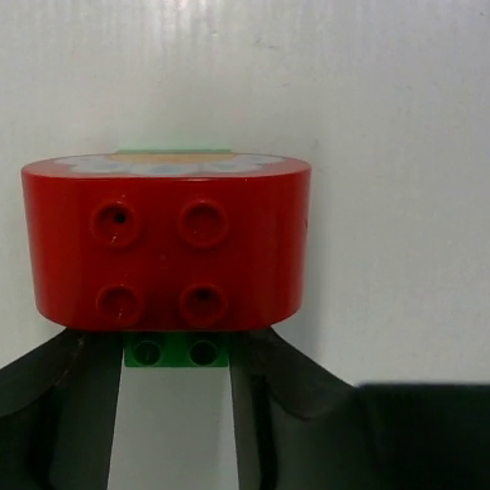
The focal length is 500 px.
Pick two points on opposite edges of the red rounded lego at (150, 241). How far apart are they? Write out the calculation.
Actual size ~ 6.0 cm
Edge pixels: (29, 241), (304, 241)
Apparent size = 304 - 29 = 275 px
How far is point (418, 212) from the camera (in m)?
0.14
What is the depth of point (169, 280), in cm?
10.0
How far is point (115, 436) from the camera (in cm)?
16.7
